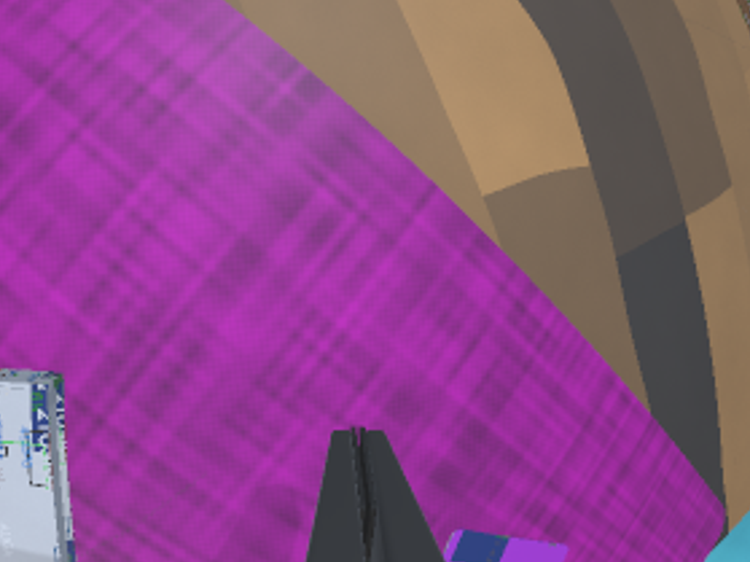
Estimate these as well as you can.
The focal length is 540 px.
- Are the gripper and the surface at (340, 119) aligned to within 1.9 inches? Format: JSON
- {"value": false}
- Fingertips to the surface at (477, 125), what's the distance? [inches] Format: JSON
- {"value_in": 4.2}
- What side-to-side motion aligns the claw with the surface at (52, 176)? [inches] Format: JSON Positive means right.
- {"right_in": -2.9}
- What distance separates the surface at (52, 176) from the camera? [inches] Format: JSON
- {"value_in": 4.9}
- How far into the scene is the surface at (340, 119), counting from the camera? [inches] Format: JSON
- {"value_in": 5.7}
